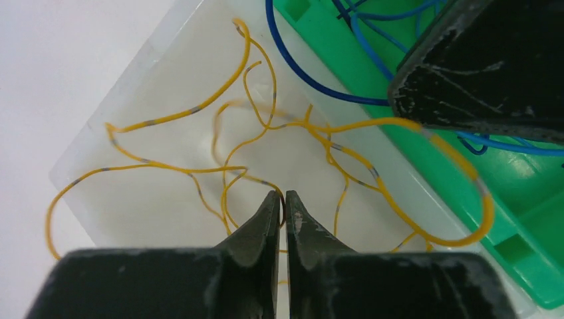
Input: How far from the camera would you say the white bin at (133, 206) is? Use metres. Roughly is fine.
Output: Along the camera's viewing axis, the white bin at (133, 206) is 0.22 metres out.
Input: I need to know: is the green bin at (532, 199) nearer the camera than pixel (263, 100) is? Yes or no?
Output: yes
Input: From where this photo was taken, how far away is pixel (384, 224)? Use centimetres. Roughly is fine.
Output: Pixel (384, 224) appears at a camera distance of 16 centimetres.
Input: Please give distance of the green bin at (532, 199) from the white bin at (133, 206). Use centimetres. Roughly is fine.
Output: distance from the green bin at (532, 199) to the white bin at (133, 206) is roughly 25 centimetres
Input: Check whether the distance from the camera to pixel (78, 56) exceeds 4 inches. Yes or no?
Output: yes
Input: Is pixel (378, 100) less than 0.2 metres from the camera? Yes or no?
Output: yes
